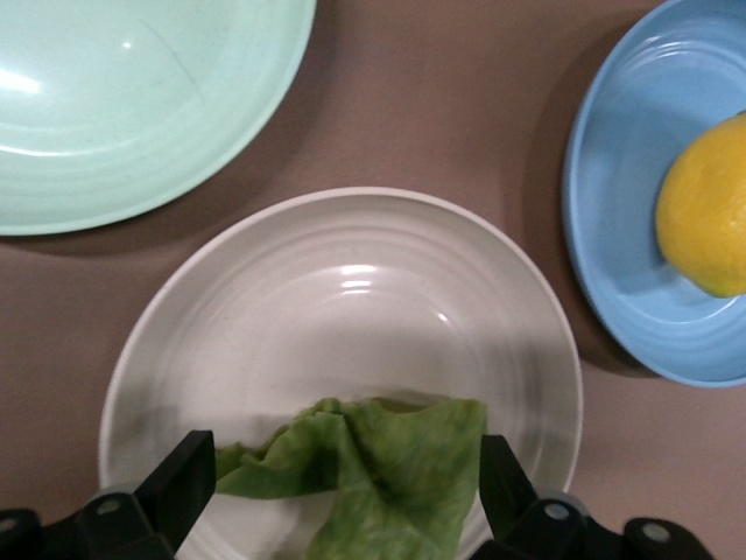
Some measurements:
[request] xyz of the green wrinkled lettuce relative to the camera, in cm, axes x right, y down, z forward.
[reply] (1.0, 7.4, 18.1)
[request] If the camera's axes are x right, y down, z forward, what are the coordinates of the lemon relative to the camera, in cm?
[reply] (14.7, -3.4, 20.2)
